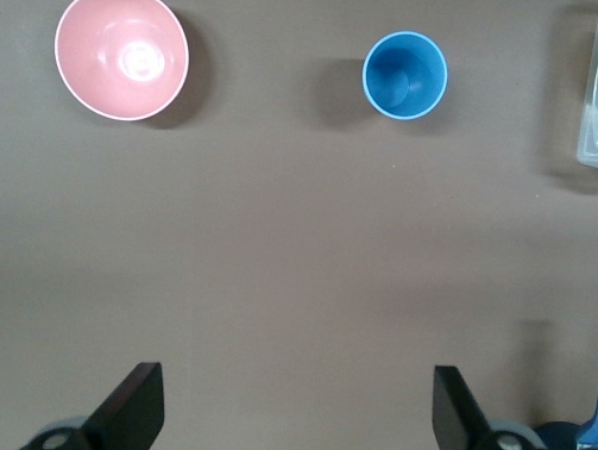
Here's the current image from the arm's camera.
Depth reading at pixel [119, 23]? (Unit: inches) 20.2 inches
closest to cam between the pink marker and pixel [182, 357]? No pink marker in view
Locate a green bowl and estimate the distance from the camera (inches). Not in this picture
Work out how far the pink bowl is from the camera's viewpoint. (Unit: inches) 20.8 inches
